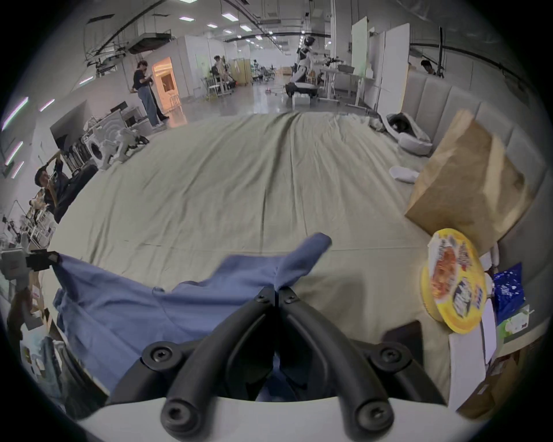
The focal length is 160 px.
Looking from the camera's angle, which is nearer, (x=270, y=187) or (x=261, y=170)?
(x=270, y=187)

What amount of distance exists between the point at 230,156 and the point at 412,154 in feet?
2.098

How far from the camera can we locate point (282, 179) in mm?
360

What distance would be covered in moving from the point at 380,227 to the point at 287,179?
22.0 centimetres

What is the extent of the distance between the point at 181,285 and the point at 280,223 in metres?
0.196

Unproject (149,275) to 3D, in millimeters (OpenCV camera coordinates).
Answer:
(-231, 99, 228)

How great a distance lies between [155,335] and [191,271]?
0.125m

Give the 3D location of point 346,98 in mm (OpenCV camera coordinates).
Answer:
(1766, -3121, 3142)

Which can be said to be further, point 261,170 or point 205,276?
point 261,170

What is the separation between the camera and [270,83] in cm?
451.2

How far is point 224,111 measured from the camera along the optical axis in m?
2.797

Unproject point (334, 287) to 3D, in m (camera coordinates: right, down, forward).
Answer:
(0.084, 0.096, 0.214)

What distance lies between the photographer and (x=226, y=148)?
476 millimetres

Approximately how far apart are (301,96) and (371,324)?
341.3 cm

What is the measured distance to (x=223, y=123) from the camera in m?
0.663

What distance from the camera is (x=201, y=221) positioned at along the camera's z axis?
0.299 meters

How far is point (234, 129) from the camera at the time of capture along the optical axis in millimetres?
590

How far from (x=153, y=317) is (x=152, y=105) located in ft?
13.928

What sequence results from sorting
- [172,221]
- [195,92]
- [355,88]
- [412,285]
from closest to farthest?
1. [412,285]
2. [172,221]
3. [355,88]
4. [195,92]

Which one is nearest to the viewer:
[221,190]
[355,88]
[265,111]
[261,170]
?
[221,190]

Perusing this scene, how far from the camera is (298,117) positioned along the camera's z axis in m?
0.645

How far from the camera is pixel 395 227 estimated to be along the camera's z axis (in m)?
0.267
